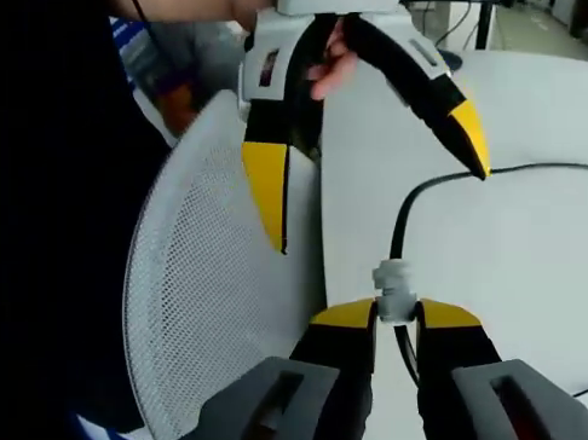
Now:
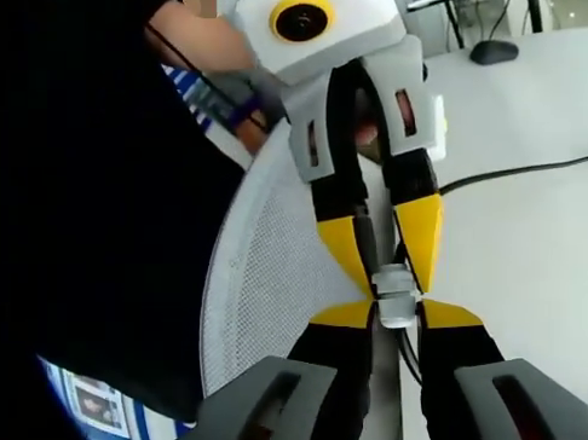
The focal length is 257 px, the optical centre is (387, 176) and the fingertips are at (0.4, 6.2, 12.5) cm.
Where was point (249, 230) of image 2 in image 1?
[173, 217]
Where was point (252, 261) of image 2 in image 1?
[175, 254]
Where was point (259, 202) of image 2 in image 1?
[185, 185]
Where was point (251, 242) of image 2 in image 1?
[173, 232]
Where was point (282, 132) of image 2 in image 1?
[219, 104]
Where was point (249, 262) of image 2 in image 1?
[172, 255]
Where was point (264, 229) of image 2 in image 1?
[187, 217]
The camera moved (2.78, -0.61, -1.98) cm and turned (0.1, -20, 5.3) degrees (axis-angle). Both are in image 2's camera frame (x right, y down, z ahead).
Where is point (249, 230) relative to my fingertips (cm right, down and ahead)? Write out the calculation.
Same point in image 1: (173, 217)
Lens distortion: too large to triangulate
Depth ≈ 23.4 cm
Right of the camera ≈ -14.2 cm
Down from the camera ≈ 5.6 cm
From the fingertips = (right, down, depth) − fingertips = (-14.2, 5.6, 23.4) − (0.4, 6.2, 12.5) = (-14.6, -0.6, 10.9) cm
Would closing now pinch that exact spot? no
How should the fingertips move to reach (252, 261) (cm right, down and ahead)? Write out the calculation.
Same point in image 1: (175, 254)
Lens distortion: too large to triangulate
Depth ≈ 22.4 cm
Right of the camera ≈ -13.6 cm
Down from the camera ≈ 8.6 cm
From the fingertips = (right, down, depth) − fingertips = (-13.6, 8.6, 22.4) − (0.4, 6.2, 12.5) = (-14.0, 2.4, 9.9) cm
Would closing now pinch that exact spot? no
